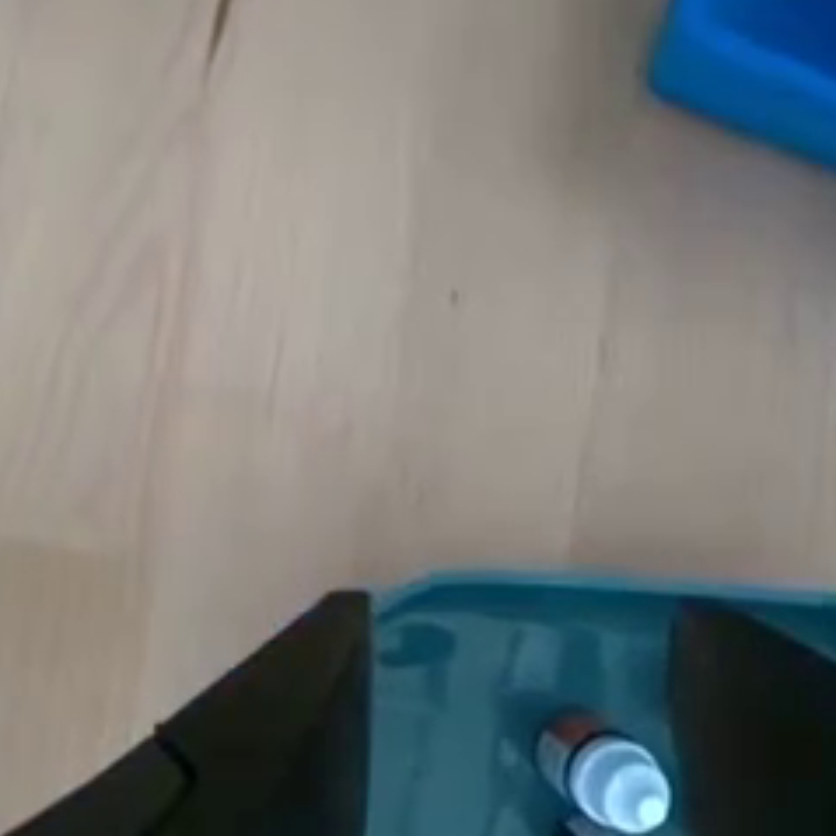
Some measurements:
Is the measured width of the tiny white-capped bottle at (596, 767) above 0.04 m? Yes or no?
no

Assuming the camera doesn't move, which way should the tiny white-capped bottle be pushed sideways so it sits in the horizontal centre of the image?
left

